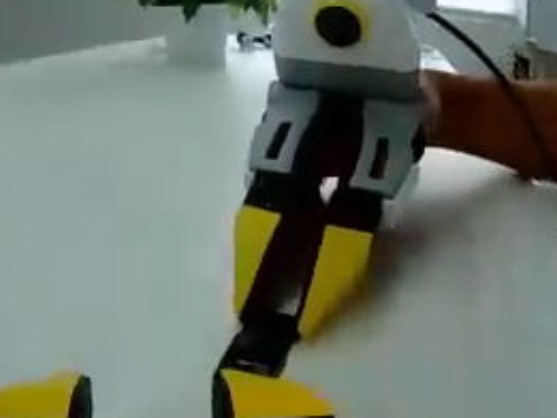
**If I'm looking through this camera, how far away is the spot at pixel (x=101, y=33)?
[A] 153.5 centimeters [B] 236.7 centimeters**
[B] 236.7 centimeters

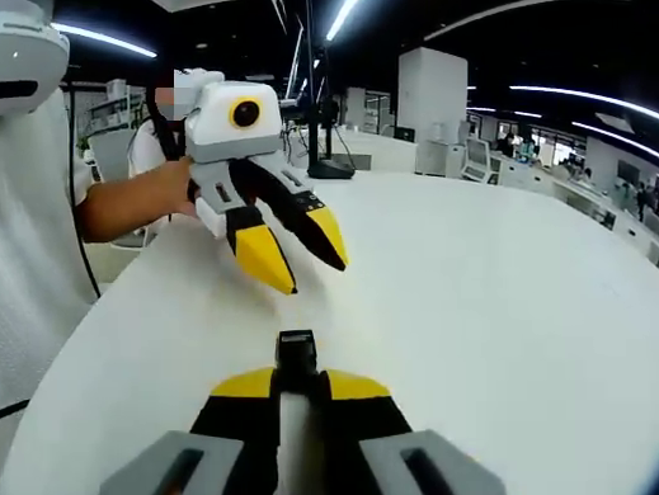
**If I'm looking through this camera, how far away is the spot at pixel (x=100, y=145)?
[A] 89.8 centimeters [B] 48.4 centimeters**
[A] 89.8 centimeters

